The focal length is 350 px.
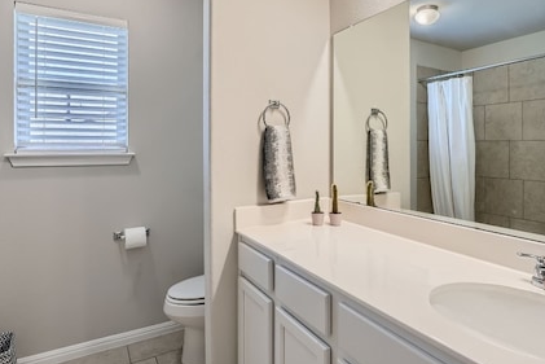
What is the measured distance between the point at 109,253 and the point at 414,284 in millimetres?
1982

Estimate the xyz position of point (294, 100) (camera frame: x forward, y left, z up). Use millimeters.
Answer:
(1850, -127, 445)

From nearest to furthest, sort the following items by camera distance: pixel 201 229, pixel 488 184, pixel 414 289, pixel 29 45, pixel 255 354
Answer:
pixel 414 289 → pixel 488 184 → pixel 255 354 → pixel 29 45 → pixel 201 229

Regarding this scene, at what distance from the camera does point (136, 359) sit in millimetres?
2276

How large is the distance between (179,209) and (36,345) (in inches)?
42.4

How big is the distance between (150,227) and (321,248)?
4.72 feet

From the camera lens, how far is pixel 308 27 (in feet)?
6.13

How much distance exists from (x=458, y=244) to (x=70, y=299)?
2232mm

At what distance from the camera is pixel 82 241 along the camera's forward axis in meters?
2.30

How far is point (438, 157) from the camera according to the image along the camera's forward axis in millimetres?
1429

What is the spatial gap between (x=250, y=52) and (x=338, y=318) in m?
1.29

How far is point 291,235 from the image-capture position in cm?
162

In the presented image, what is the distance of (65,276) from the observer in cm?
229

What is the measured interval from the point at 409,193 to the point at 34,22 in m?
2.30

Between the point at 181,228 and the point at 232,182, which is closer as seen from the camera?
the point at 232,182

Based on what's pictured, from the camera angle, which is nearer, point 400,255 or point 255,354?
point 400,255

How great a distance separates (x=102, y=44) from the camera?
226 centimetres

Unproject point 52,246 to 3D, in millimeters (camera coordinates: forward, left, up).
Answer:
(2245, 1288, -373)

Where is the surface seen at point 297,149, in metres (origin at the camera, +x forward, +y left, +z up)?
(1.88, -0.14, 0.18)

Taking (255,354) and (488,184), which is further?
(255,354)

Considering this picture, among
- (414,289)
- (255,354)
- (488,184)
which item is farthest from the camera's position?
(255,354)

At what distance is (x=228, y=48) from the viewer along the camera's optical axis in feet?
5.49

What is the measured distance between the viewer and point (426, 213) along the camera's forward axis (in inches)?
57.3
